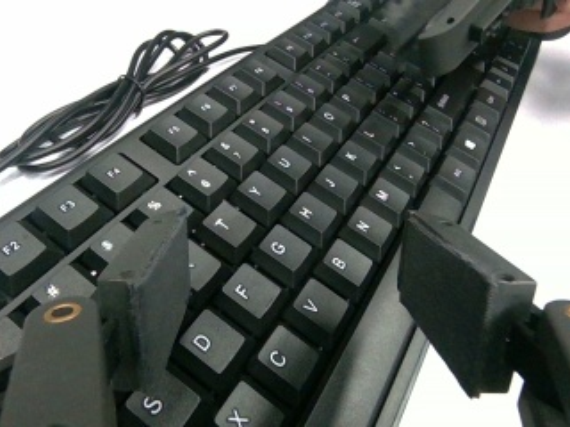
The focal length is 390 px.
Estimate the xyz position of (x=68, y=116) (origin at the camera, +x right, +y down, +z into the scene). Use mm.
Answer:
(-88, -40, 150)

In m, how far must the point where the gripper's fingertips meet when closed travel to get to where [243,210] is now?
0.029

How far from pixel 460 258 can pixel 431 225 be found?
1.4cm

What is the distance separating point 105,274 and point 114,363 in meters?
0.015

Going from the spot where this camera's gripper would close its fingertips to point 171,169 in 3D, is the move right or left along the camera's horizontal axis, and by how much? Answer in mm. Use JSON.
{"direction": "left", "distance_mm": 44}

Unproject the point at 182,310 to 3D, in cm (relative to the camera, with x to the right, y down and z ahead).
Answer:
(-2.3, 2.2, 8.5)

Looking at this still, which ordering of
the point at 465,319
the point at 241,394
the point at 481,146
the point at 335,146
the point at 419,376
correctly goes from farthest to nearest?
the point at 481,146
the point at 335,146
the point at 419,376
the point at 241,394
the point at 465,319

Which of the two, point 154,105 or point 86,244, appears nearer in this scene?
point 86,244

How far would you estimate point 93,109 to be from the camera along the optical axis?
0.534ft

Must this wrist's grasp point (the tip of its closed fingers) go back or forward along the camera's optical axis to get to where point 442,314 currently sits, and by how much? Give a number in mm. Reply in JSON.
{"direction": "back", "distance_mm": 31}

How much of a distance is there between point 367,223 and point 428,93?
104mm

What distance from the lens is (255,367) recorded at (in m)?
0.103

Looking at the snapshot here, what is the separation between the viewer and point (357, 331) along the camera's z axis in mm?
116

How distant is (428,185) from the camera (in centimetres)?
16.5

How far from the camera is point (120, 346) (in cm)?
6.4

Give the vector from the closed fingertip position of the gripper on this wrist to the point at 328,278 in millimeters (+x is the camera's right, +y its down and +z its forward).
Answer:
(11, 15, 13)

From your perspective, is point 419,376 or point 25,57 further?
point 25,57

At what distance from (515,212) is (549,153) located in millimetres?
64

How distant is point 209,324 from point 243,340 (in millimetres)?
10

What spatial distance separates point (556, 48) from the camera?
321mm

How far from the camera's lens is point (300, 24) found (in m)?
0.219

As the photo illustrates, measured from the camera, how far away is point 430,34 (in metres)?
0.143

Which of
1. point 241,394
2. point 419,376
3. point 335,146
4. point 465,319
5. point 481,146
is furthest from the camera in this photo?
point 481,146

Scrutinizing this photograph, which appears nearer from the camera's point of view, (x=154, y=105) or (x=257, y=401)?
(x=257, y=401)

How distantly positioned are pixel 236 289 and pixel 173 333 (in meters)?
0.035

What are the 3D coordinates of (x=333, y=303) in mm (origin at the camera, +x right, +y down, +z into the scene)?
(15, 27, 119)

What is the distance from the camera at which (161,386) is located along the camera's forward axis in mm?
93
